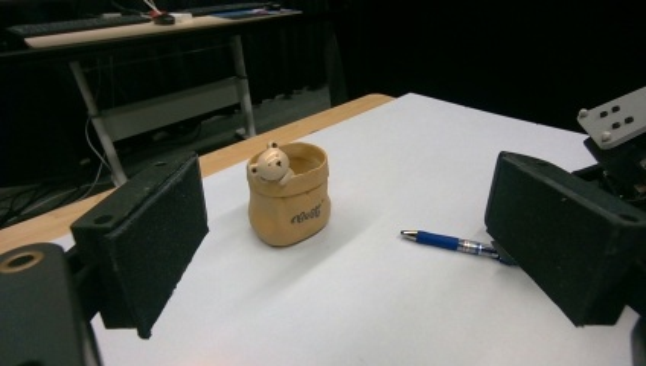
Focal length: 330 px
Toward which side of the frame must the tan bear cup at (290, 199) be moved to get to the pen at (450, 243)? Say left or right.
right
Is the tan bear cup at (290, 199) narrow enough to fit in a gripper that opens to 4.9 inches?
yes
